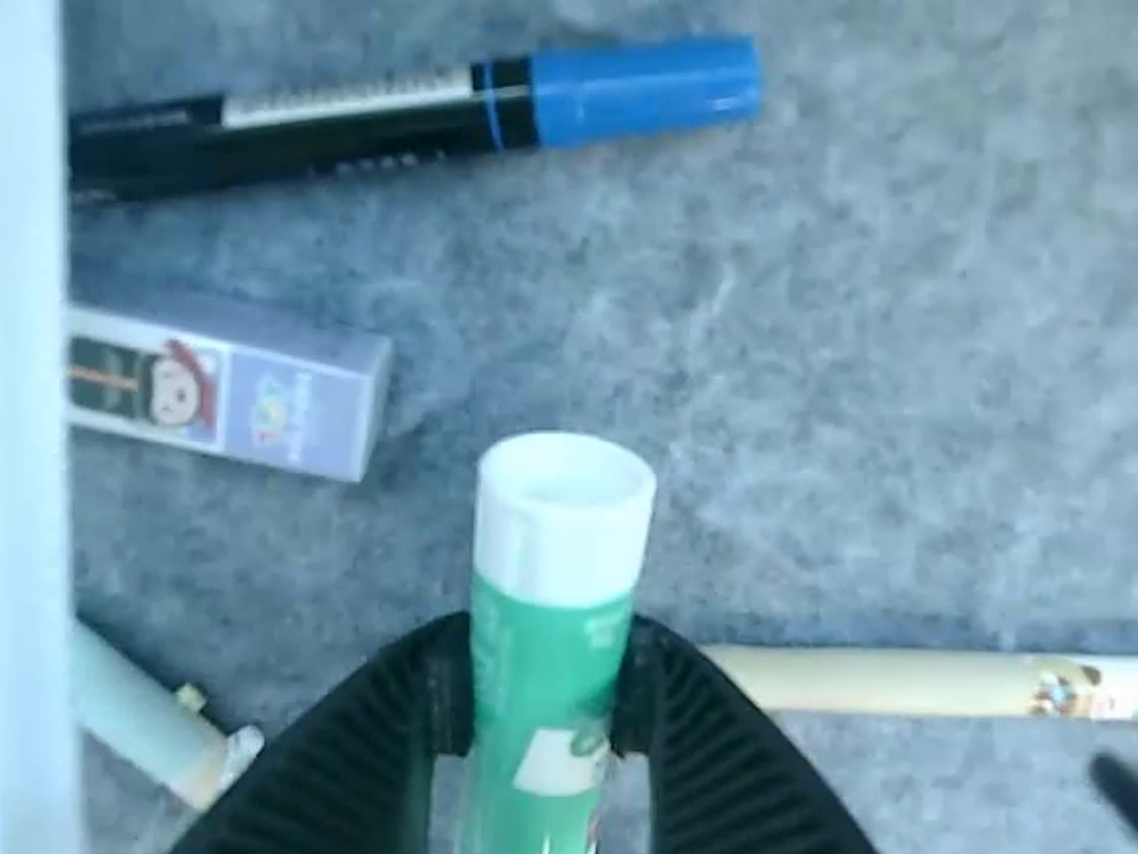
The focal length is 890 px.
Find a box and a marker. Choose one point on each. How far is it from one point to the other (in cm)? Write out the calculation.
Box: at (229, 383), depth ~ 11.1 cm
Marker: at (425, 109), depth ~ 10.1 cm
Gap in the image plane ~ 4.0 cm
Depth gap = 11.1 - 10.1 = 1.0 cm
Straight-line distance = sqrt(gap in the image plane**2 + depth gap**2) = sqrt(4.0**2 + 1.0**2) = 4.1 cm
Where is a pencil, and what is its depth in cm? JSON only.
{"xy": [882, 687], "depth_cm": 14.6}
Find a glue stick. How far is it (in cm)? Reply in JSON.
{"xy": [549, 634], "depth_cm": 10.9}
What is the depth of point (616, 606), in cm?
11.2
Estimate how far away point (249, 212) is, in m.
0.114
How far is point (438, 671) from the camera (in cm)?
11.5
